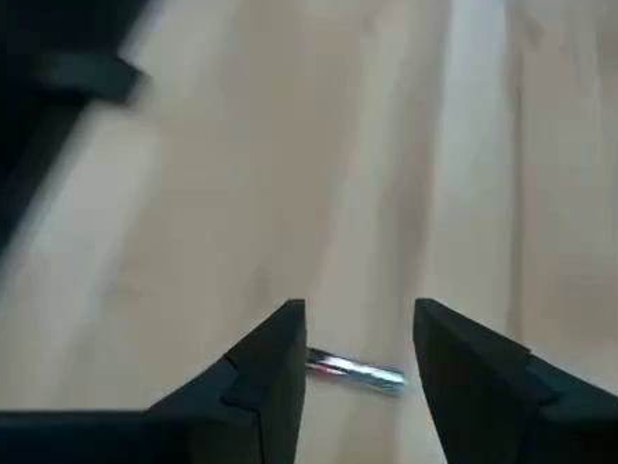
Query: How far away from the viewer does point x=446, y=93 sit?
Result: 25.7 cm
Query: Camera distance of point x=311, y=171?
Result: 22.9 cm
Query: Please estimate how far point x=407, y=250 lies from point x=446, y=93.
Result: 10.6 cm
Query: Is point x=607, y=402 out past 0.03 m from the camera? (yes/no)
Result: Yes
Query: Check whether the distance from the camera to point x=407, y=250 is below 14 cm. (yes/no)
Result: No
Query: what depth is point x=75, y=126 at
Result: 23.6 cm
